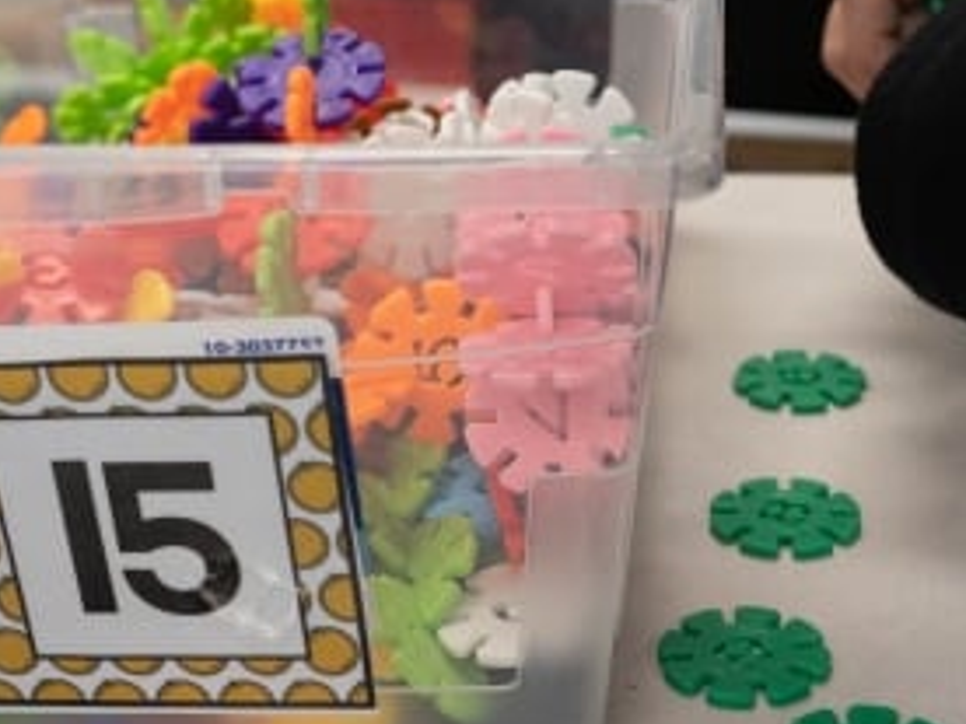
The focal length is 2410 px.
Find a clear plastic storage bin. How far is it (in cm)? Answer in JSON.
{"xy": [127, 295], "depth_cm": 44.9}
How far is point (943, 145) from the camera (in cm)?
48.7
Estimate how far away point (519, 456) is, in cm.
44.8
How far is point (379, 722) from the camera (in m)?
0.457
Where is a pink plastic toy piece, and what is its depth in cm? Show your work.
Position in the image: (551, 264)
Opposite edges: (456, 250), (638, 274)
Size in pixels = √((638 - 456)² + (274 - 250)²) = 184 px
Real size ≈ 3.4 cm
Distance from the camera = focal length · real size / size in pixels = 2410 · 3.4 / 184 = 44.5 cm
